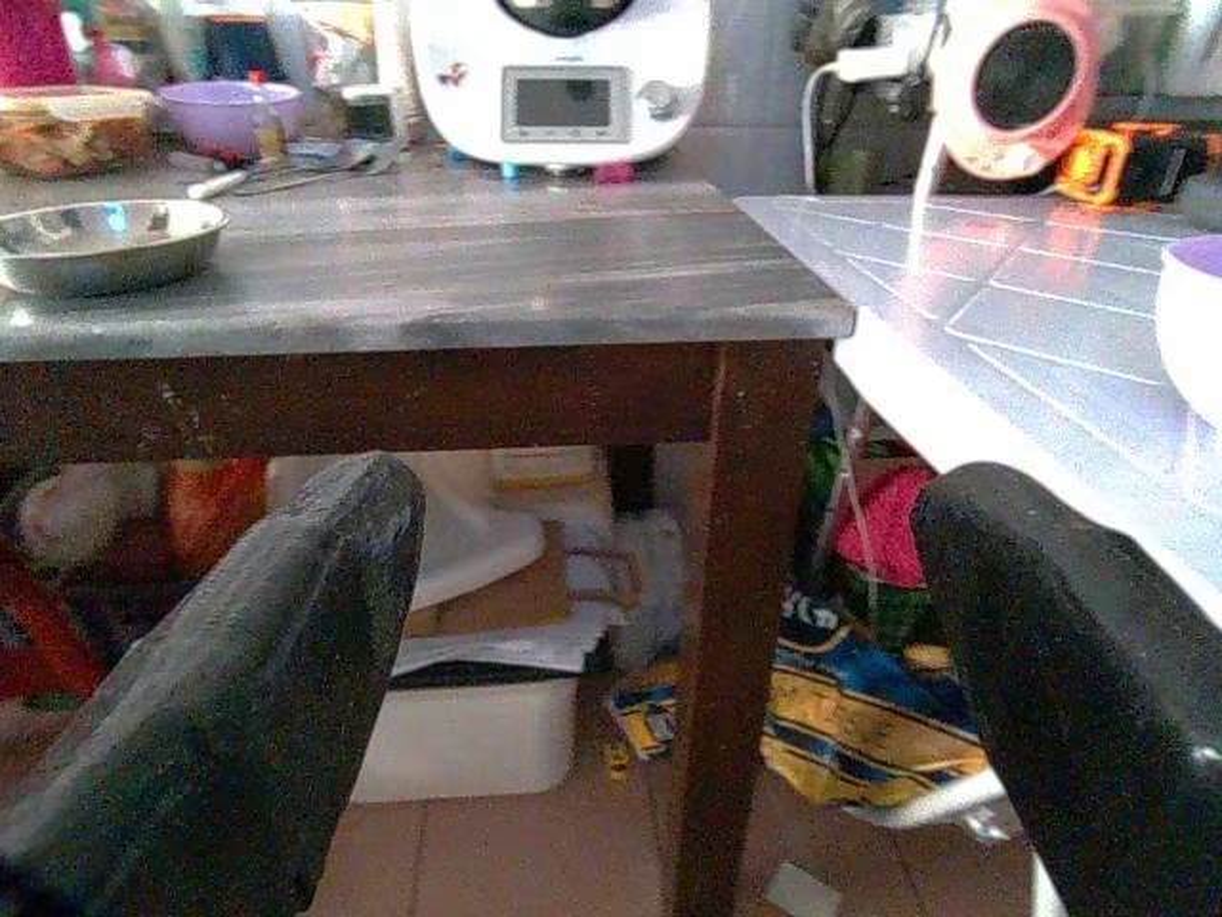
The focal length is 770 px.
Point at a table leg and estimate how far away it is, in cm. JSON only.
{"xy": [766, 381], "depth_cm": 45.0}
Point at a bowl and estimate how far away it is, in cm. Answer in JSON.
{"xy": [1190, 287], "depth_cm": 25.3}
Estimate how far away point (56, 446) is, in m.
0.439
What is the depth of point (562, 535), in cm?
96.5
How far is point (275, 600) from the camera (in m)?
0.066
